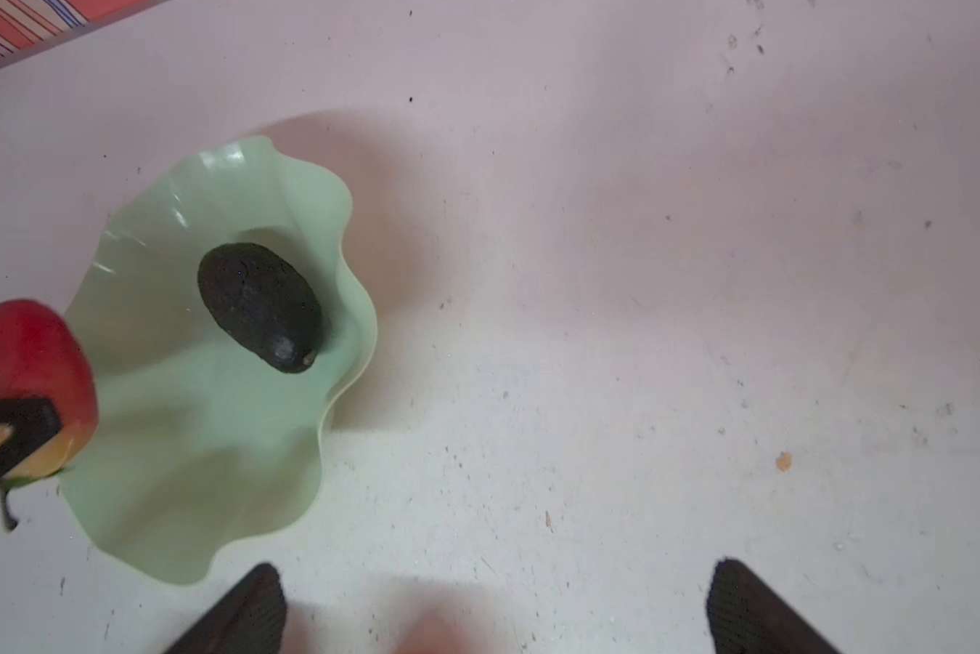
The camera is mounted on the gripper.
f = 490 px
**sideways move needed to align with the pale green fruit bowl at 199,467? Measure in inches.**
Just about 7.1 in left.

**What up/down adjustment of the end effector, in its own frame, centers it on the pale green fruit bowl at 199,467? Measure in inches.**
Move the gripper 5.3 in down.

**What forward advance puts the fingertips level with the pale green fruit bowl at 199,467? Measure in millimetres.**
The pale green fruit bowl at 199,467: 173 mm.

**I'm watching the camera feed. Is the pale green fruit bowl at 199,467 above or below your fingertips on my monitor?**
The pale green fruit bowl at 199,467 appears above the fingertips in the picture.

